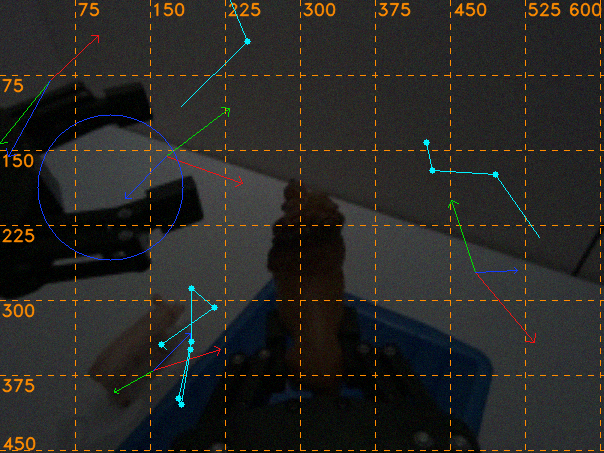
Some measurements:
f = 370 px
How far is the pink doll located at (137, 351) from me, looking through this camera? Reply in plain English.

The pink doll located at (137, 351) has a depth from the camera of 30.4 cm.

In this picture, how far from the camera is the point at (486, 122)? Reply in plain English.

The point at (486, 122) is at a depth of 39.4 cm.

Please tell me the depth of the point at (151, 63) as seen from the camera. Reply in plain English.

The range from the camera to the point at (151, 63) is 63.6 cm.

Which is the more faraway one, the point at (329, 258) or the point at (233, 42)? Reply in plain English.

Of the point at (329, 258) and the point at (233, 42), the camera is farther from the point at (233, 42).

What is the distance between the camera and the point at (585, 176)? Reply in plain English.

As far as I can tell, the point at (585, 176) is 36.9 cm from the camera.

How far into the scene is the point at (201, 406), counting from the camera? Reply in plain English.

The point at (201, 406) appears at a camera distance of 26.5 cm.

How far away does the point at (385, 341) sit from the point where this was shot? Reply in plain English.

The camera is separated from the point at (385, 341) by 29.4 cm.

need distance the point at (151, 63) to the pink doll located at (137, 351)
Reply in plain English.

The actual distance between the point at (151, 63) and the pink doll located at (137, 351) is close to 52.3 cm.

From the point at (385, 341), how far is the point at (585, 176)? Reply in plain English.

The Euclidean distance from the point at (385, 341) to the point at (585, 176) measures 27.1 cm.

